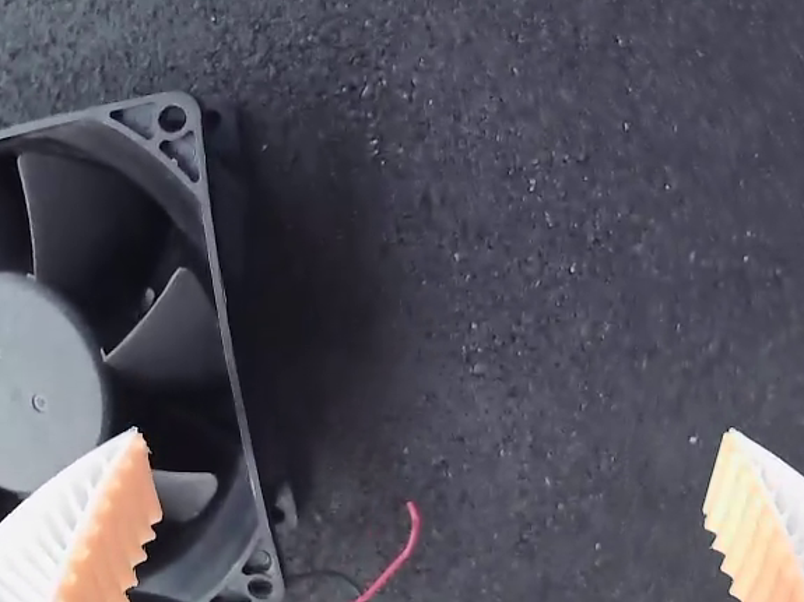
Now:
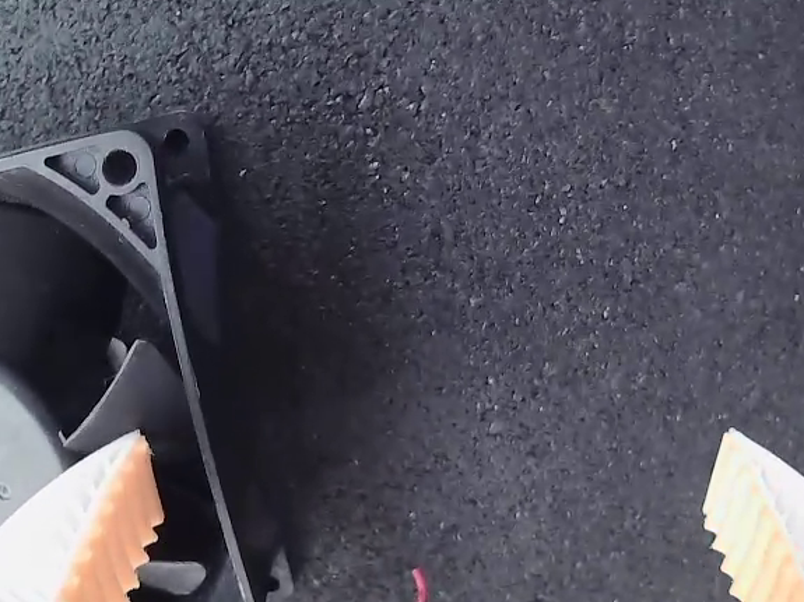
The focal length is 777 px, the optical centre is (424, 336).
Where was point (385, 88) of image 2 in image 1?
[383, 81]
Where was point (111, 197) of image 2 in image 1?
[163, 142]
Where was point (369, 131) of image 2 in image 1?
[370, 115]
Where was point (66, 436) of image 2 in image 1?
[106, 352]
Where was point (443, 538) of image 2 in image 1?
[435, 474]
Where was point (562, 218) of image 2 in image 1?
[532, 187]
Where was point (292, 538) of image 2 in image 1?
[298, 473]
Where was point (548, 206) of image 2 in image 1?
[520, 176]
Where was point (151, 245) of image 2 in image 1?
[195, 179]
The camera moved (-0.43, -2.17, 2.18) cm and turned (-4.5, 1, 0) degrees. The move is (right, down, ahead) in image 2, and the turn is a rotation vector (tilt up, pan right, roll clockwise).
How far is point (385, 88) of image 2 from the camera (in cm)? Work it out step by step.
Match in image 1: (383, 81)
Lens distortion: too large to triangulate
Depth by eye ≈ 11.6 cm
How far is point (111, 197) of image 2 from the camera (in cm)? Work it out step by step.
Match in image 1: (163, 142)
Lens distortion: too large to triangulate
Depth by eye ≈ 8.8 cm
